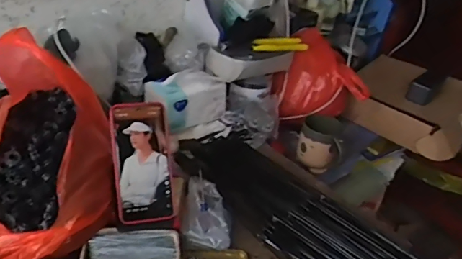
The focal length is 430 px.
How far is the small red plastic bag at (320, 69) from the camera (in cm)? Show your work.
Edges: (272, 92), (369, 92)
Actual span across the view ≈ 22.7 cm
Span in pixels = 369 - 272 = 97 px
Depth = focal length * actual span / span in pixels = 430 * 22.7 / 97 = 100.6 cm
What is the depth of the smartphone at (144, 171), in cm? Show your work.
Edges: (137, 103), (149, 222)
Actual span across the view ≈ 16.6 cm
Span in pixels = sqrt((149 - 137)^2 + (222 - 103)^2) = 120 px
Depth = focal length * actual span / span in pixels = 430 * 16.6 / 120 = 59.5 cm
